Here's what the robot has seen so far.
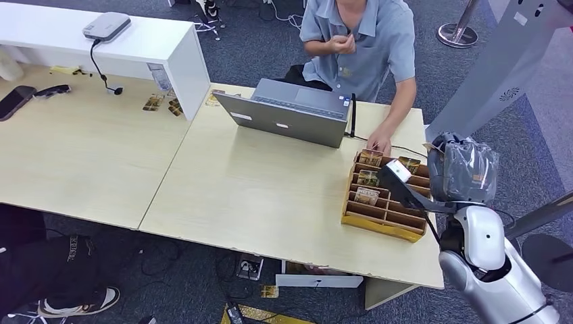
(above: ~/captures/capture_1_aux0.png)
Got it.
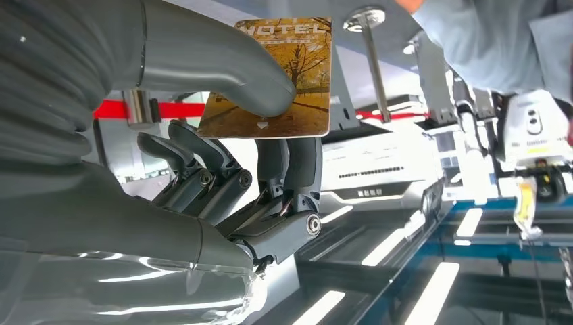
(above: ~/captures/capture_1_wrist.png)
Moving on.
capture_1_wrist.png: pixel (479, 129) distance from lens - 1.35 m
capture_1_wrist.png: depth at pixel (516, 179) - 1.28 m
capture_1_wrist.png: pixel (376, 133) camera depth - 1.02 m
